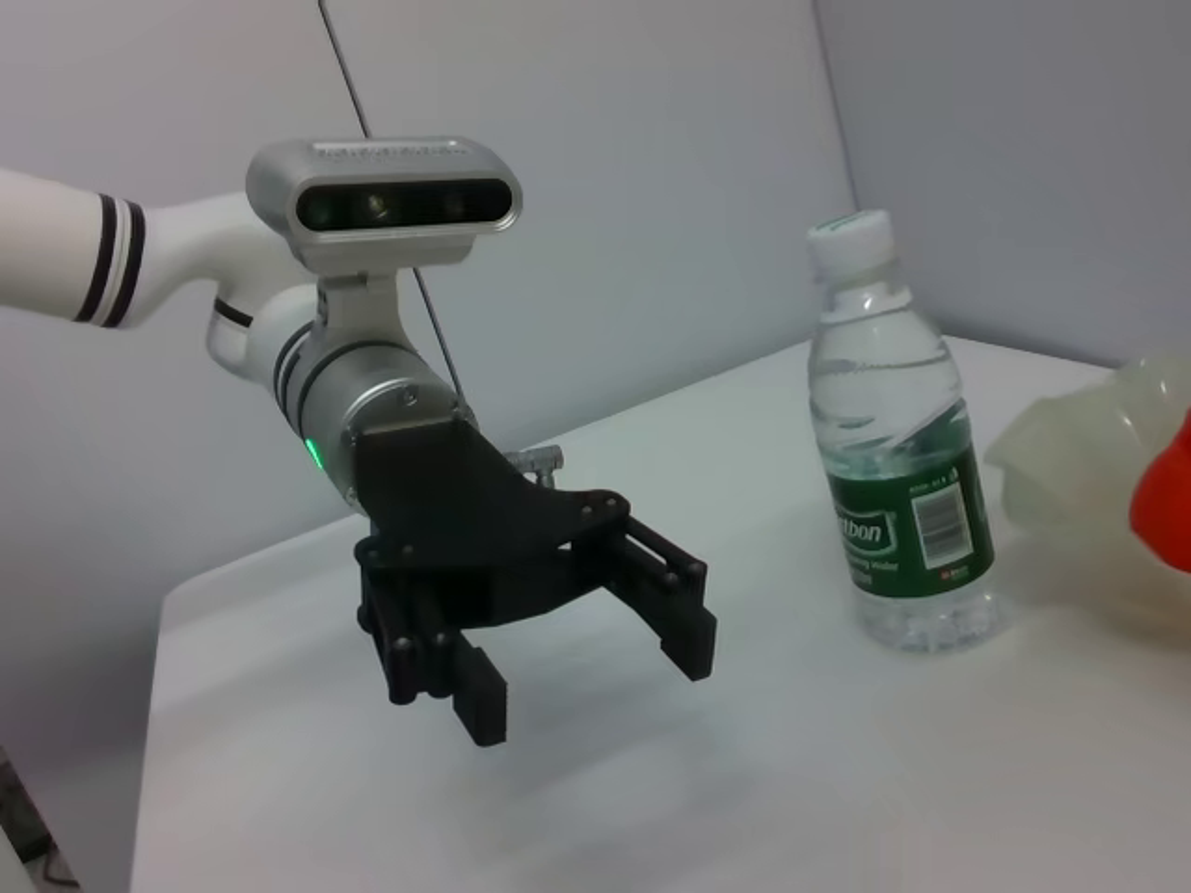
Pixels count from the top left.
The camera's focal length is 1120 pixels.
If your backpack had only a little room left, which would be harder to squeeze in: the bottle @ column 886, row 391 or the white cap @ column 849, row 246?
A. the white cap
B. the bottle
B
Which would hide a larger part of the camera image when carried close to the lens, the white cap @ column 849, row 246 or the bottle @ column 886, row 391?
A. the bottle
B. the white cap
A
